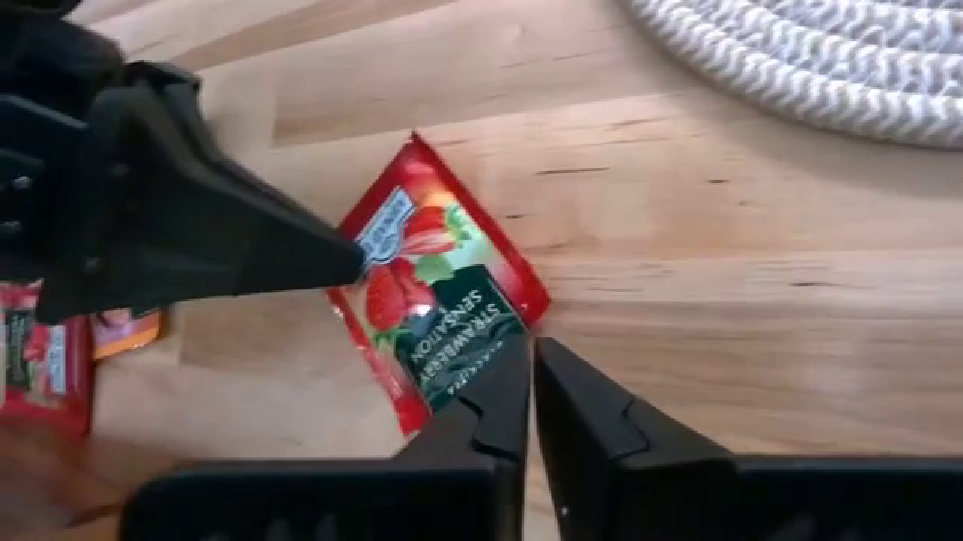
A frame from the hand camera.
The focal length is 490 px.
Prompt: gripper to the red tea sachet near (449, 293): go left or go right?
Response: left

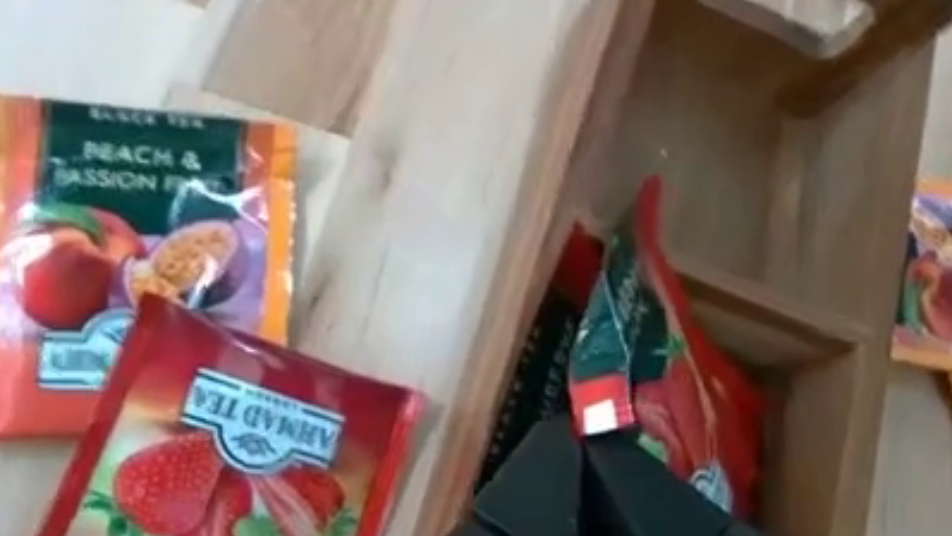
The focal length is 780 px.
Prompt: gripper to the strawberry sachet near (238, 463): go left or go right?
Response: left

